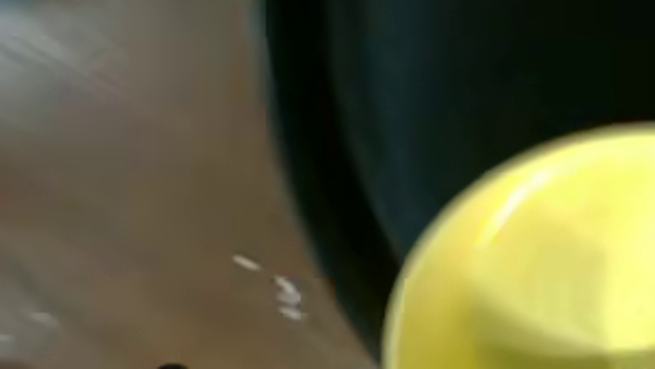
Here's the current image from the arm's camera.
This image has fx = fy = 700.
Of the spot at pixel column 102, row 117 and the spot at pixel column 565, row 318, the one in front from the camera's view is the spot at pixel column 565, row 318.
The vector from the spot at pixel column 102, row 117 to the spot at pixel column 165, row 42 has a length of 36 millimetres.
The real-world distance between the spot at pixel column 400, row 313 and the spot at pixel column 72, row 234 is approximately 135 millimetres.
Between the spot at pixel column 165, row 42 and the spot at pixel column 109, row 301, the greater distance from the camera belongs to the spot at pixel column 109, row 301.
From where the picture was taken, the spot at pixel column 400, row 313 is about 175 millimetres away.
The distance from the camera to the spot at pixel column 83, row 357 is 273 millimetres.
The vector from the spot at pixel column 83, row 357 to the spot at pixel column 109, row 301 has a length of 29 millimetres.
